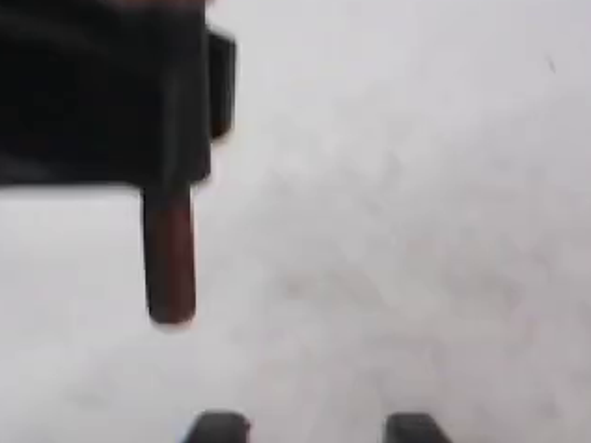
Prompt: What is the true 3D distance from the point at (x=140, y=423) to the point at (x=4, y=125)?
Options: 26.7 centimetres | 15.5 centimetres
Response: 26.7 centimetres

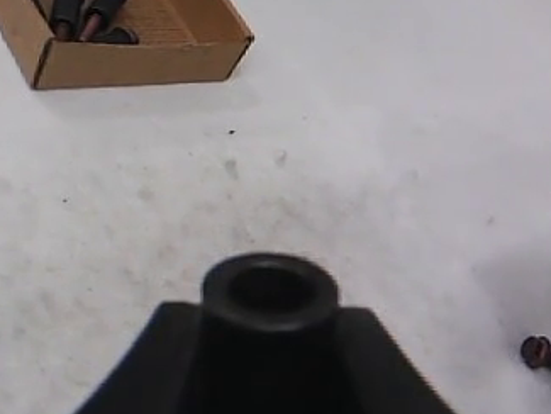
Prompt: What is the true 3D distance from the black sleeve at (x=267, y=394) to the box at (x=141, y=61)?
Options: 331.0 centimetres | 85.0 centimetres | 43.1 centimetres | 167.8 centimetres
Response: 43.1 centimetres

